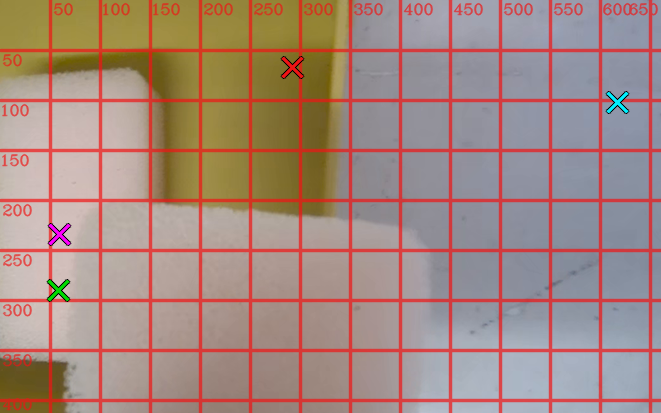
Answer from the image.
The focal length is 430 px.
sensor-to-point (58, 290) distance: 15 cm
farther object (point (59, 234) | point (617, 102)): point (617, 102)
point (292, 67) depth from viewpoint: 19 cm
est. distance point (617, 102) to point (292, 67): 13 cm
